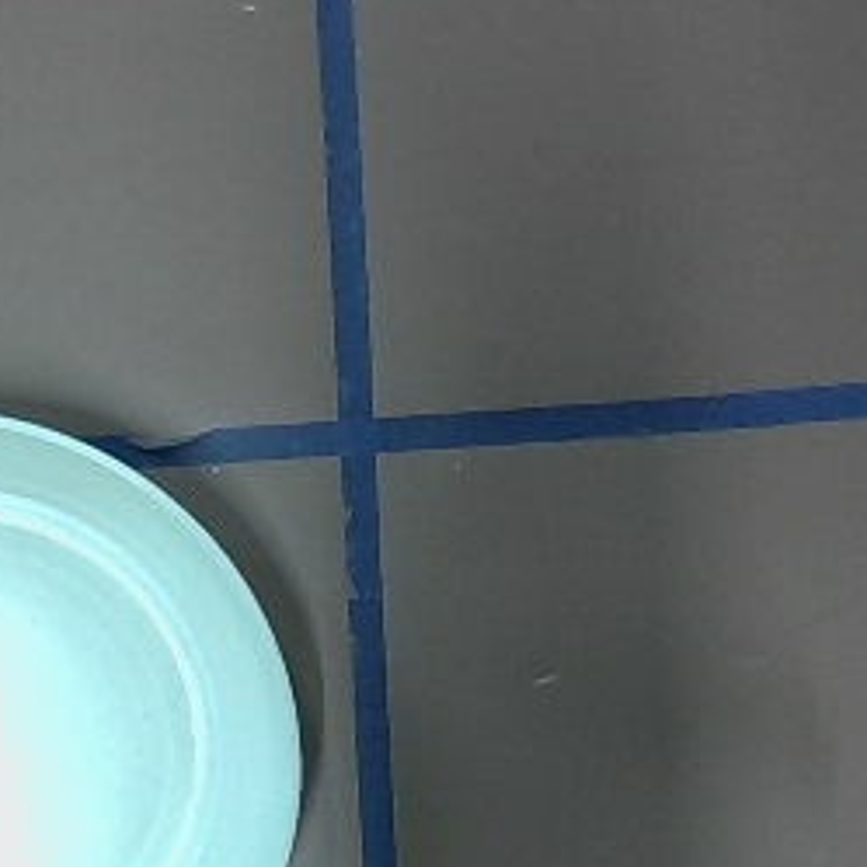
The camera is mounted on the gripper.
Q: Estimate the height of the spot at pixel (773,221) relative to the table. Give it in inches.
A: 0.0 inches
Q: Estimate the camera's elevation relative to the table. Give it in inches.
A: 18.1 inches
